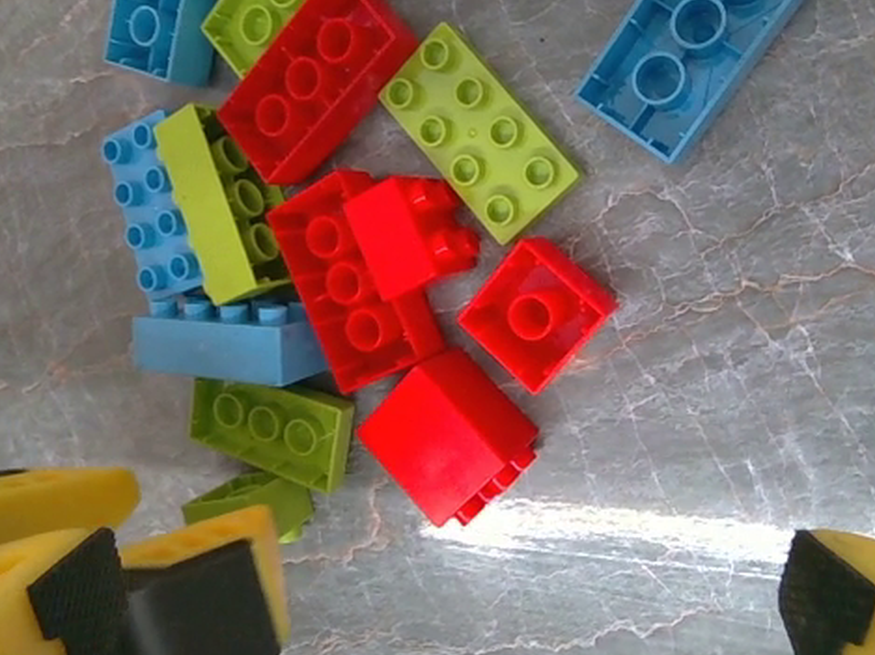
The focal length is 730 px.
Query: Would the left-right distance between the long blue brick near (260, 342) and the lime-green eight-stud brick near (450, 103) start shrinking if the long blue brick near (260, 342) rolled toward the left of the picture?
[1] no
[2] yes
Result: 1
Query: If a tool must reach the long blue brick near (260, 342) from the side not facing the lime-green eight-stud brick near (450, 103), is that left or right, from the camera's view?
[1] left
[2] right
Result: 1
